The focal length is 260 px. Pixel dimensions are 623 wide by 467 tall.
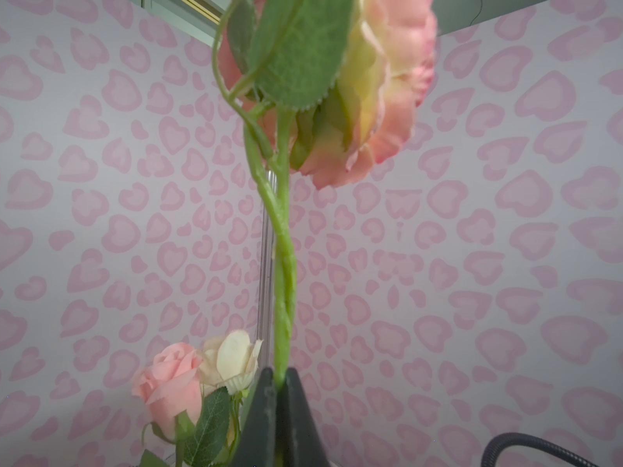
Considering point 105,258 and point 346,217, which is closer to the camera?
point 105,258

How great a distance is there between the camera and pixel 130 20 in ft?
1.547

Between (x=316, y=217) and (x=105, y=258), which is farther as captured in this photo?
(x=316, y=217)

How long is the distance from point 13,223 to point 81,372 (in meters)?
0.281

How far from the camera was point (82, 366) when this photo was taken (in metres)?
0.446

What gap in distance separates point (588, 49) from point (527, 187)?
0.206 meters

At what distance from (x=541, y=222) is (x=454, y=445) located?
1.440 ft

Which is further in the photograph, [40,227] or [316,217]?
[316,217]

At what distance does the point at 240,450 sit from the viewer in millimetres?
59

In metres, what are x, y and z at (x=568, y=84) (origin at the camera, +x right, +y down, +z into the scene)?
(0.411, -0.226, 0.484)

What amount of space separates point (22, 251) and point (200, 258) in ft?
1.079

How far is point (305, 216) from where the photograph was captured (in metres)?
0.762

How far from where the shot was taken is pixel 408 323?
2.036ft

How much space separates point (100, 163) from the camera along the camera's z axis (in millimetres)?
451

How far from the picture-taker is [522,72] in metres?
0.513

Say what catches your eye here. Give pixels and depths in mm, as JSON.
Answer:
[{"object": "cream rose", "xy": [233, 360], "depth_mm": 234}]

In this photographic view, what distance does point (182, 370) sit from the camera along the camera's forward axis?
0.188 meters

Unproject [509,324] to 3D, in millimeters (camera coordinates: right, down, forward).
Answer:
(355, 155, 528)
